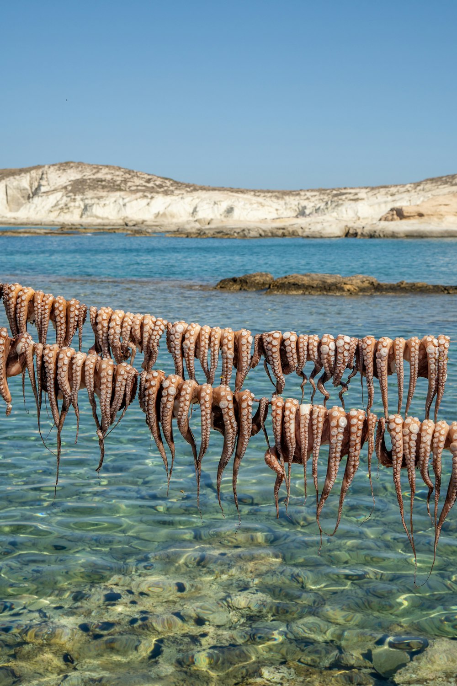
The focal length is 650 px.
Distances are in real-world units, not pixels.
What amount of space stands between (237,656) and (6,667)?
67.7 inches

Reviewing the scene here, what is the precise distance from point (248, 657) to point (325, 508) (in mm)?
2473

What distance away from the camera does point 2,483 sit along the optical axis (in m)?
7.72

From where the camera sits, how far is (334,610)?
18.0ft

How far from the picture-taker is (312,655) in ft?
16.4

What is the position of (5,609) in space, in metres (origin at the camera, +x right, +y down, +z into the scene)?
(-1.87, 2.24, 5.45)

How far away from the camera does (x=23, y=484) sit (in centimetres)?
771

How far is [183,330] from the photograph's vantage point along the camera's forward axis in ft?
14.8

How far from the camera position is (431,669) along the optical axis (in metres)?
4.84

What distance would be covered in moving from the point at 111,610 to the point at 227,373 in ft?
7.93

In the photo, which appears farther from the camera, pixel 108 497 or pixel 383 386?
pixel 108 497

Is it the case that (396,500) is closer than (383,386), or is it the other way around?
(383,386)

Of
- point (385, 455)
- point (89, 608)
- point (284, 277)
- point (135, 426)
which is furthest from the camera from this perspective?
point (284, 277)

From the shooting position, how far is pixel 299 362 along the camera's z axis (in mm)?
4531

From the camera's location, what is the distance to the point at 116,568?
6.07 meters

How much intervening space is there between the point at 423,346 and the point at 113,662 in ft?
10.8

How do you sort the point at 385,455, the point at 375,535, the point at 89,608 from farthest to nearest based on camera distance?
the point at 375,535 > the point at 89,608 > the point at 385,455

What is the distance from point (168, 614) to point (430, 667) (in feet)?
6.90

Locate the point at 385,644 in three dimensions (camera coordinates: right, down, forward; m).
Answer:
(1.24, 2.36, 5.11)

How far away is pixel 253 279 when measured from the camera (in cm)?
2952

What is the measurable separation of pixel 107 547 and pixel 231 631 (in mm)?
1713

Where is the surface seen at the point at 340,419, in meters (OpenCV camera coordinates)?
(0.64, 0.44, 3.75)

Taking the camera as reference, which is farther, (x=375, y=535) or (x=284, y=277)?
(x=284, y=277)
